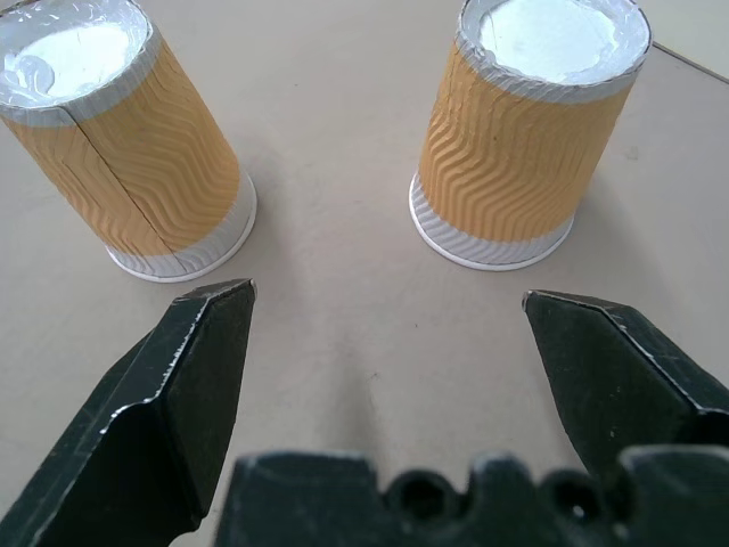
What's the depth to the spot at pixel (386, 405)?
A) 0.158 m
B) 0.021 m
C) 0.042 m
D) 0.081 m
A
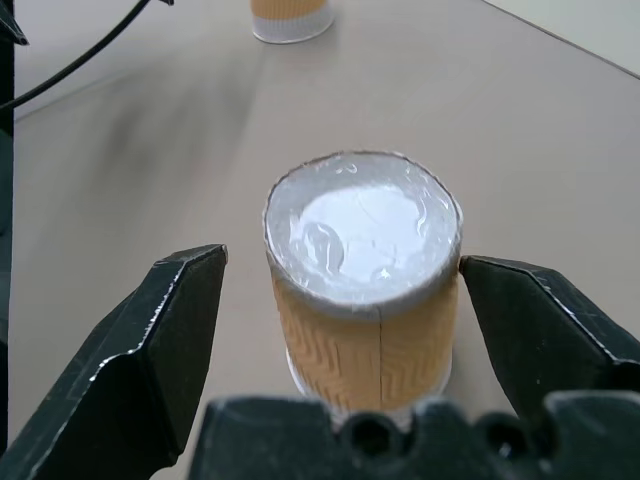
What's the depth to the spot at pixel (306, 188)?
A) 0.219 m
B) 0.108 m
B
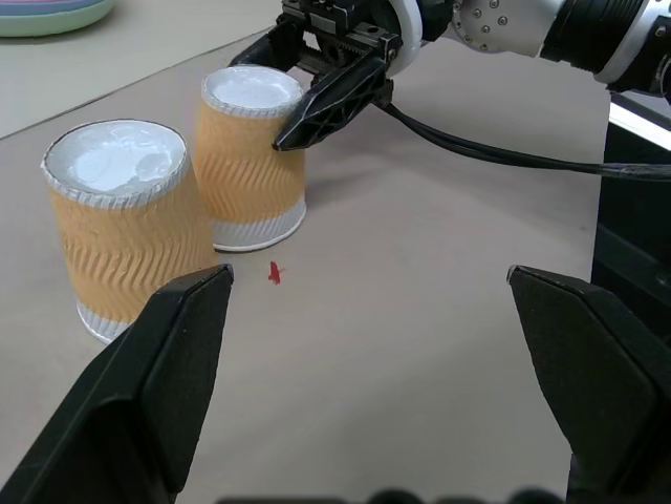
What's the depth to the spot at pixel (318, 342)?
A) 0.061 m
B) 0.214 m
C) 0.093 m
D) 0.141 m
B
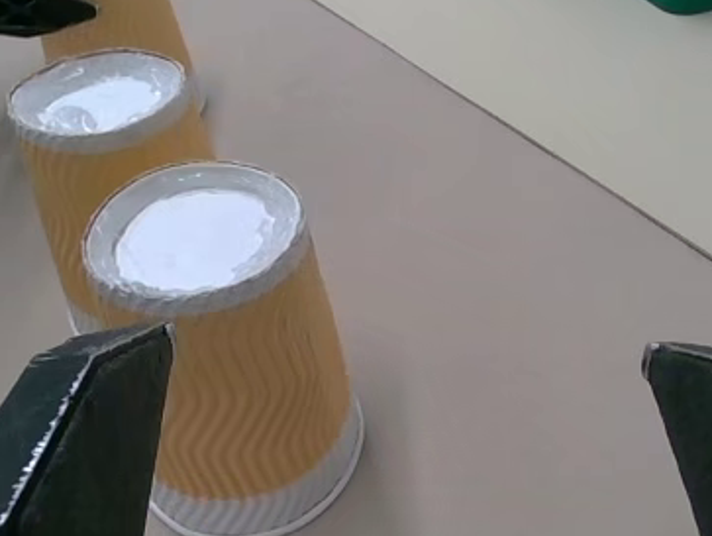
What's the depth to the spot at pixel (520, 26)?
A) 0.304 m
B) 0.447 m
B
